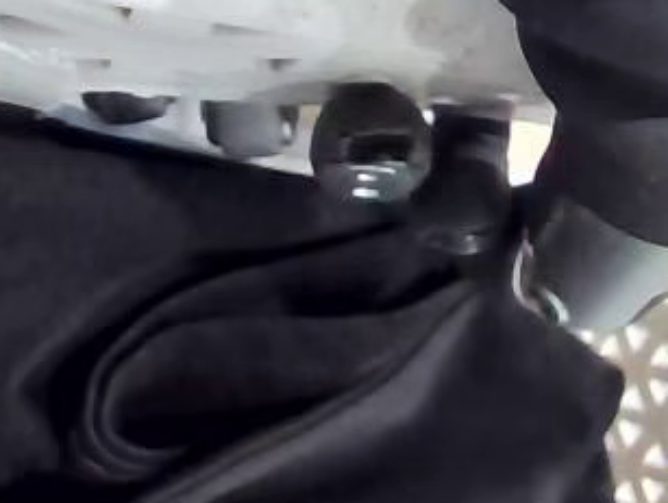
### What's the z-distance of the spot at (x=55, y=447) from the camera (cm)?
12.8 centimeters

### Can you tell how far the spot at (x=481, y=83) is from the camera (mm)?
96 millimeters

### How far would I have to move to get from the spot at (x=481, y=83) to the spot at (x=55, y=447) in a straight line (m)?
0.104 meters

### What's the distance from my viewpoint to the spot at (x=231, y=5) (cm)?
7.3 centimeters

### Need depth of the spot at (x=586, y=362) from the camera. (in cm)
14.5 centimeters

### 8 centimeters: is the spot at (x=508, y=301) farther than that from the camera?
yes

